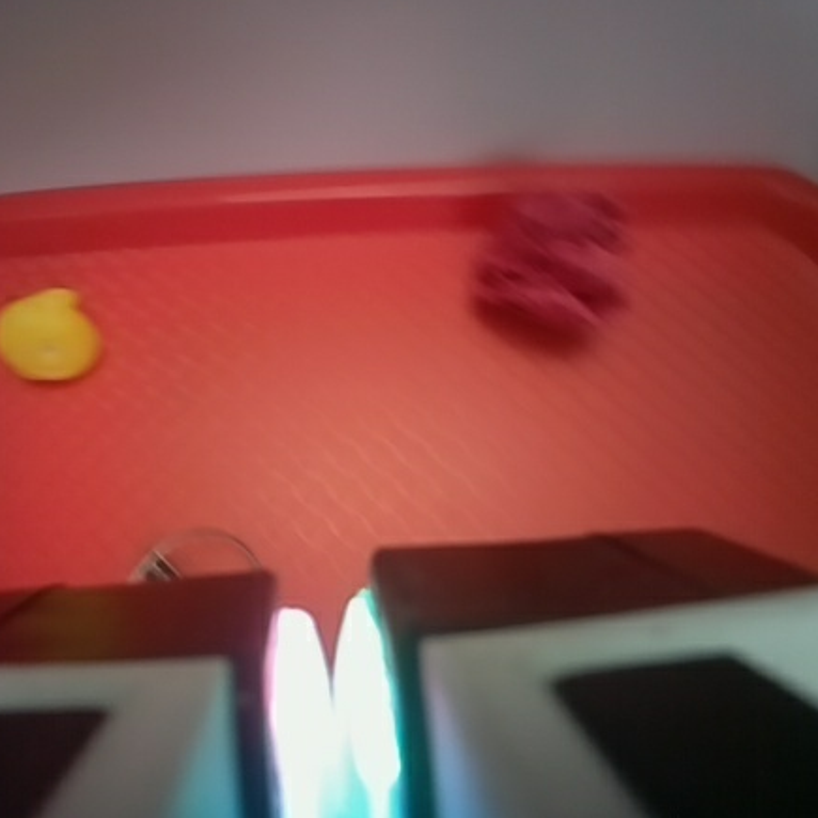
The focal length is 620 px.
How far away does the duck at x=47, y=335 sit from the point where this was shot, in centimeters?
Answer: 21.1 centimeters.
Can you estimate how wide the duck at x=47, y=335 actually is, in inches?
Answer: 1.3 inches.
